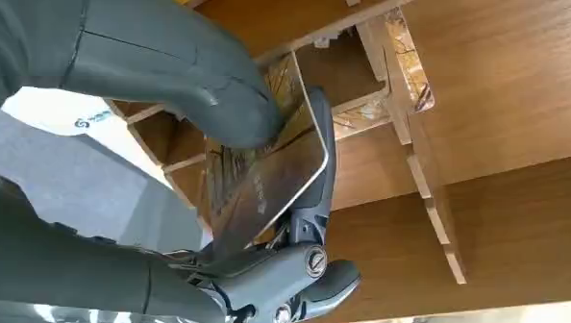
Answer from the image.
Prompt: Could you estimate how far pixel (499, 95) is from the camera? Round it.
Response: Its depth is about 18 cm.

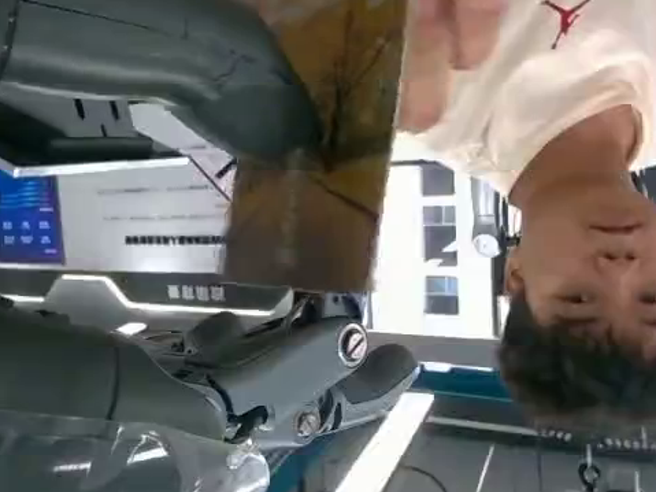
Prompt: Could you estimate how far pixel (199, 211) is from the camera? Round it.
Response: Its depth is about 561 cm.

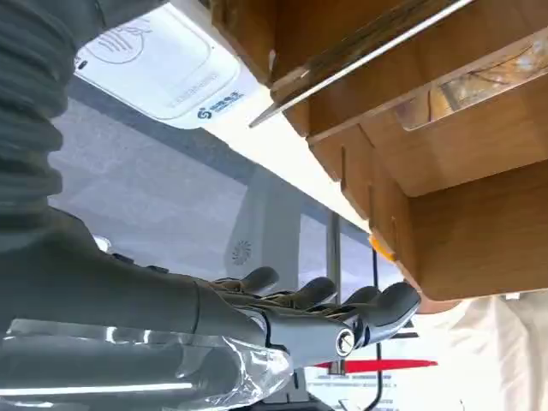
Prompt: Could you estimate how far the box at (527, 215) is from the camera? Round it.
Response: Its depth is about 17 cm.

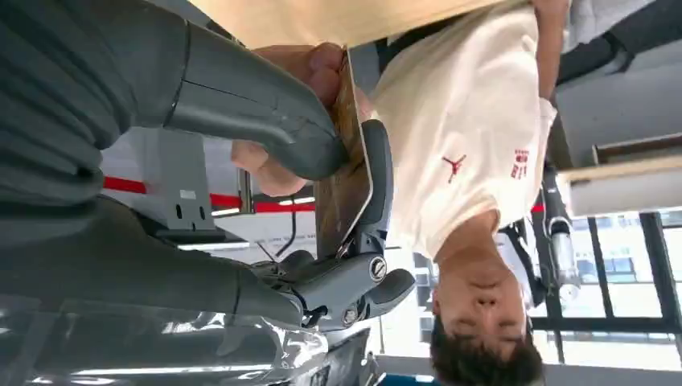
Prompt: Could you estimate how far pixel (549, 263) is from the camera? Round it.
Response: Its depth is about 150 cm.

